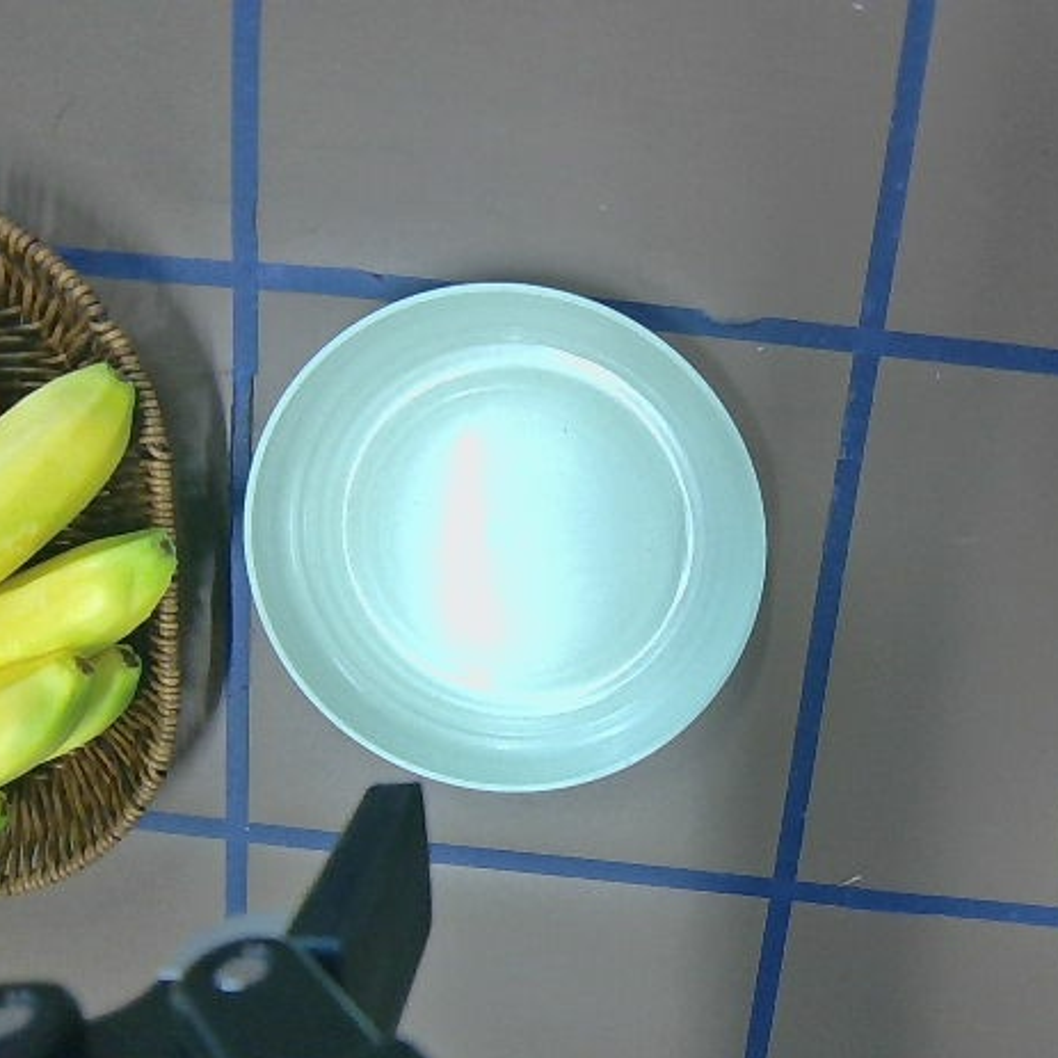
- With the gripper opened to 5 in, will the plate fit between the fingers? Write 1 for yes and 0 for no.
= 0
